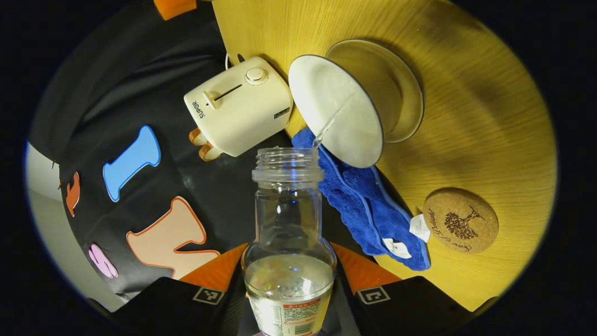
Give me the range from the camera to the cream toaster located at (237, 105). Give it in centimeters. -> 23.5 centimeters
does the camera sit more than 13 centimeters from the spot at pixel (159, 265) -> yes
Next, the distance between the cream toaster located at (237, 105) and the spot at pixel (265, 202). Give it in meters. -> 0.203 meters
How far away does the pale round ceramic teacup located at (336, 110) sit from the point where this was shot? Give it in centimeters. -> 11.1 centimeters
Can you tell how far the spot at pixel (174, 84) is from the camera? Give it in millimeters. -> 377 millimeters
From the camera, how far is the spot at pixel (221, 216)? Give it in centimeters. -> 39.2 centimeters
